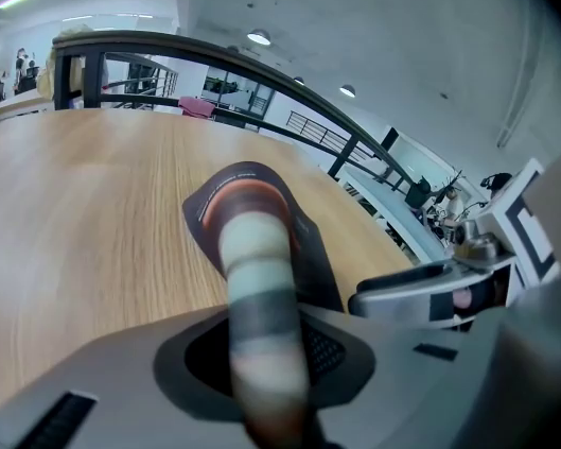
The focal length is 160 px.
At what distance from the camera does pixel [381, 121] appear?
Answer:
Around 4080 millimetres.
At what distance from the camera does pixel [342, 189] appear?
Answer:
Around 503 millimetres.
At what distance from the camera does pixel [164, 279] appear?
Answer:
Around 95 millimetres.
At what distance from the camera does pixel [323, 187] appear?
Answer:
Around 419 millimetres.
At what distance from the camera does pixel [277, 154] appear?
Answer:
Around 453 millimetres.
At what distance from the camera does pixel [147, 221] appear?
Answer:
Around 118 millimetres.
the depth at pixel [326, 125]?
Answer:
Around 5500 millimetres.
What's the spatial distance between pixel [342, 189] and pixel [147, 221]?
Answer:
Around 514 millimetres.
